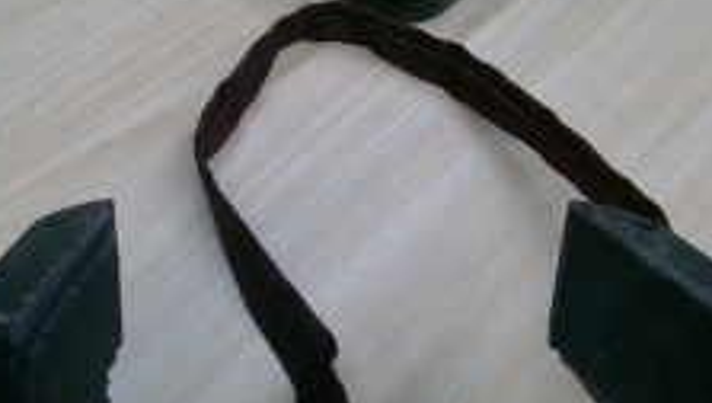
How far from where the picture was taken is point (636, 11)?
0.761ft

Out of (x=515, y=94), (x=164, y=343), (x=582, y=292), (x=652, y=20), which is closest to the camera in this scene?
(x=582, y=292)

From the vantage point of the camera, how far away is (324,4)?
0.215 meters

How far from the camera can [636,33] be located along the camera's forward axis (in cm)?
22.6

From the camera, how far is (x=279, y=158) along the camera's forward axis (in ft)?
0.620

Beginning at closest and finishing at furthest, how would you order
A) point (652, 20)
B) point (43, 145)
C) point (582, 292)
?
point (582, 292) → point (43, 145) → point (652, 20)

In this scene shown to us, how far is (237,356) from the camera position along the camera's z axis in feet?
0.516

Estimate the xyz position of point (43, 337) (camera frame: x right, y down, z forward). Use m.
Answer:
(-0.032, 0.014, 0.068)

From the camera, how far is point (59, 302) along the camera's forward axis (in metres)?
0.072

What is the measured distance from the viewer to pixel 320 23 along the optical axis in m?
0.214

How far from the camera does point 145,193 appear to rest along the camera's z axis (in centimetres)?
17.9

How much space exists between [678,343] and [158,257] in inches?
4.79

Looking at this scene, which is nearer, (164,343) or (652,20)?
(164,343)

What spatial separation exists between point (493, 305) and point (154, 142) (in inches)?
3.90

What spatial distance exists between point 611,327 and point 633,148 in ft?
0.385

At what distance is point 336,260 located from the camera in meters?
0.173

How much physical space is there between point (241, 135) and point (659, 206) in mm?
112

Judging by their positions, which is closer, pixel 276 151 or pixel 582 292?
pixel 582 292

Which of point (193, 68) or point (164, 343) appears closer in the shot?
point (164, 343)

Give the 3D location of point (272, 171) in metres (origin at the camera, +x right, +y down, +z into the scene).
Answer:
(-0.023, -0.008, 0.187)

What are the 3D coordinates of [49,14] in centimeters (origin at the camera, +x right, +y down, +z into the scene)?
(-9.8, -6.0, 21.2)

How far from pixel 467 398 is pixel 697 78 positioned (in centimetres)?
12.5
